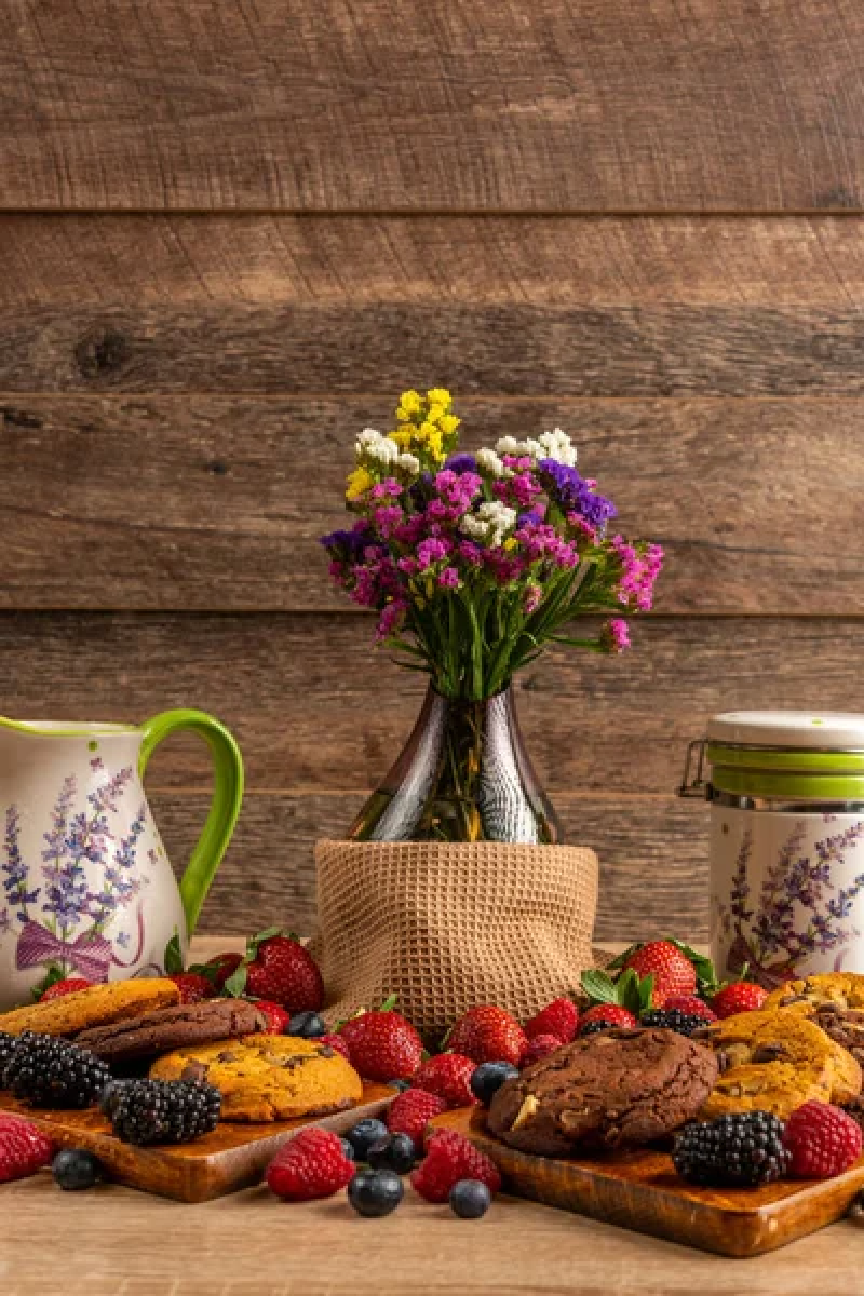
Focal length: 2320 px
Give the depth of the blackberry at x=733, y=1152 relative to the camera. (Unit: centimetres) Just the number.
87.4
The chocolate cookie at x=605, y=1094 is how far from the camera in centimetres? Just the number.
91.4
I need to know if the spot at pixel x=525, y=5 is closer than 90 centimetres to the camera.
no
